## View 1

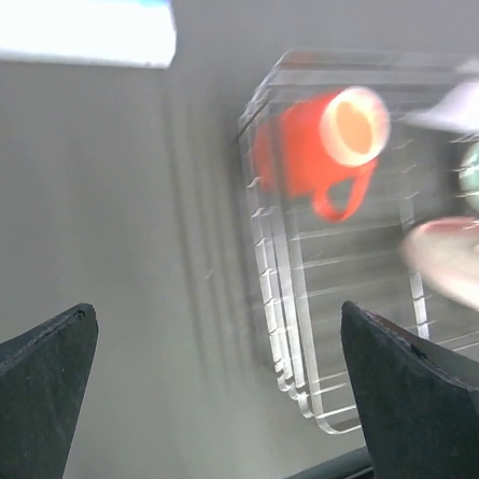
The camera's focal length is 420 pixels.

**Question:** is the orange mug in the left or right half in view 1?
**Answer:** Right.

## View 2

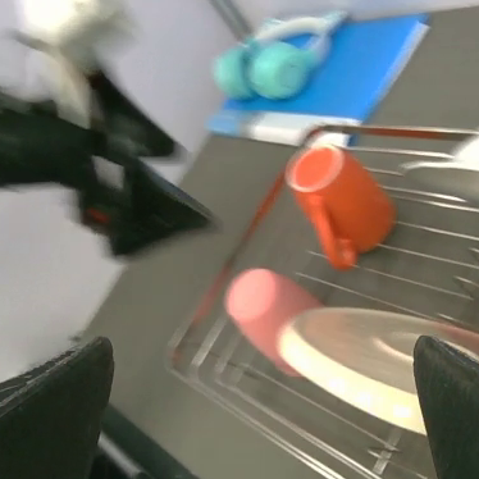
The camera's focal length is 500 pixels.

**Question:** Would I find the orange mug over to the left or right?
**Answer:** Right.

